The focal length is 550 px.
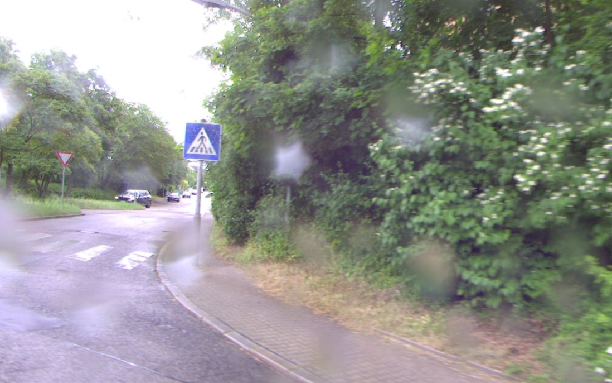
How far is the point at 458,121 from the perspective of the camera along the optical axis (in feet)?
23.7

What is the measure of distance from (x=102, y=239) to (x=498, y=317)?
14506 millimetres

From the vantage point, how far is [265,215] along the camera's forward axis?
13957 mm

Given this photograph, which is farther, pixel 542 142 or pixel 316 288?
pixel 316 288

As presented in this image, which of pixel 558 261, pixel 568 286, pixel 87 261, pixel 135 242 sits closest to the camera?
pixel 568 286

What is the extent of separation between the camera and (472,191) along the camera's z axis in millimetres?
6768

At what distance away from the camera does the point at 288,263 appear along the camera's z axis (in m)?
12.0

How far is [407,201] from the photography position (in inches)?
295

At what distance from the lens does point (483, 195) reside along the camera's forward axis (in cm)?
678

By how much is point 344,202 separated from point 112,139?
161 ft

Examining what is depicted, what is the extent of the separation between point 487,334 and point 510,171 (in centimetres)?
197

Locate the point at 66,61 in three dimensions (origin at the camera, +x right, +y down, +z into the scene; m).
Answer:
(-22.40, -11.68, 56.03)

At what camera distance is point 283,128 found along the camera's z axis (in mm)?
11397

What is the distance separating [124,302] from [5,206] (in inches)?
589

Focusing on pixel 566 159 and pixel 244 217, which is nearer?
pixel 566 159

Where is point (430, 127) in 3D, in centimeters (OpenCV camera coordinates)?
(171, -84, 744)

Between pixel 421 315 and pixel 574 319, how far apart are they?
2.37 metres

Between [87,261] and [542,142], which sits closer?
[542,142]

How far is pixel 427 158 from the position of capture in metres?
7.57

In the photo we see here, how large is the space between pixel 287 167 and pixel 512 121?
729cm

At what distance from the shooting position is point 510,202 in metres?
6.35

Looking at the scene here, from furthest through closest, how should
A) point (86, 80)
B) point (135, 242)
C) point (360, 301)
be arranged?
point (86, 80) → point (135, 242) → point (360, 301)

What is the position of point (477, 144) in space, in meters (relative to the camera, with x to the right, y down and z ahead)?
(2.08, -0.55, 6.49)
